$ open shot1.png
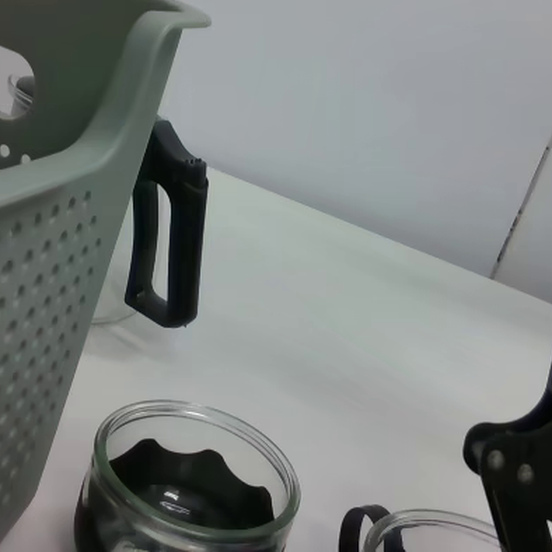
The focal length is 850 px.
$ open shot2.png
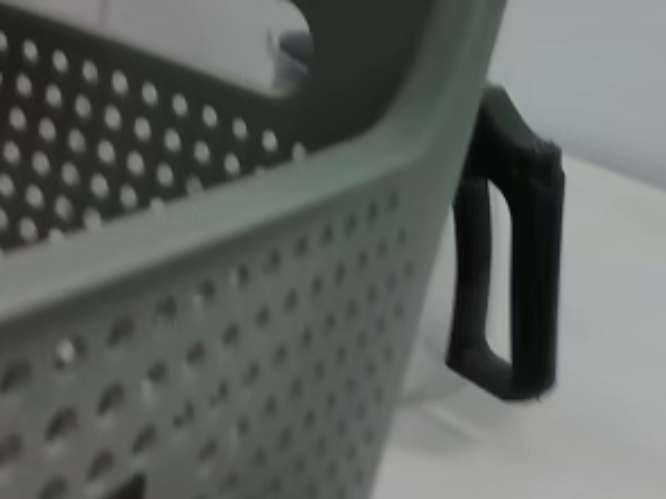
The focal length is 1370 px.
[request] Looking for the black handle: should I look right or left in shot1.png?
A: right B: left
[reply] B: left
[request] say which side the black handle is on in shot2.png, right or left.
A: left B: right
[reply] B: right
